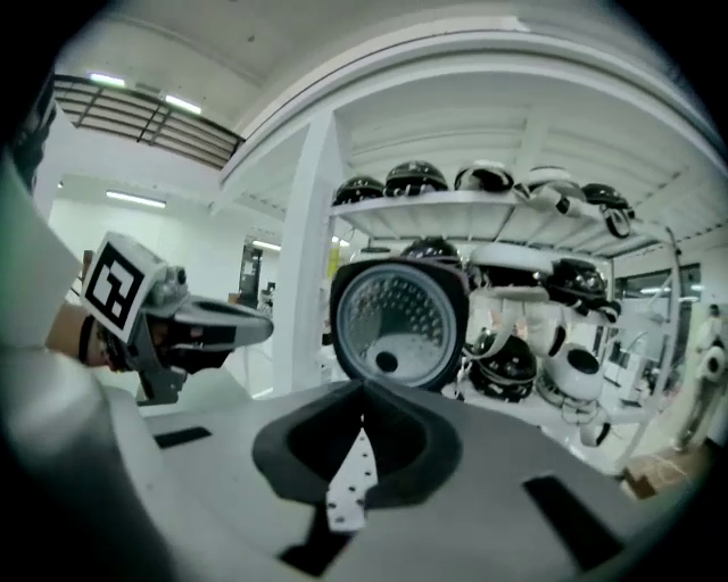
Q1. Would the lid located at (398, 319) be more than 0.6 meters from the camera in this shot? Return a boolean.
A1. false

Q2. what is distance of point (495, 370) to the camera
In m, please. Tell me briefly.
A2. Along the camera's viewing axis, point (495, 370) is 0.590 meters out.

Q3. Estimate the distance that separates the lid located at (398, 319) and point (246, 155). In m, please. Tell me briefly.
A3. The lid located at (398, 319) and point (246, 155) are 2.678 meters apart.

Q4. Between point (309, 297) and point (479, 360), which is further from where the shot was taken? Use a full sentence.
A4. Of point (479, 360) and point (309, 297), the one with the larger depth is point (309, 297).

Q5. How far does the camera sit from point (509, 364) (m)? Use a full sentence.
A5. From where the picture was taken, point (509, 364) is about 0.554 meters away.

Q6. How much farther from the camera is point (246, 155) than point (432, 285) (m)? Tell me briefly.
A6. Depth-wise, point (246, 155) exceeds point (432, 285) by 1.315 meters.

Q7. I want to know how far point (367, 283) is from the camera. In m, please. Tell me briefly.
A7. The camera's distance to point (367, 283) comes out to 0.309 meters.

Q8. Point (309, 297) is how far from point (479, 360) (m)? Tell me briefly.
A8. The straight-line distance between point (479, 360) and point (309, 297) is 0.931 meters.

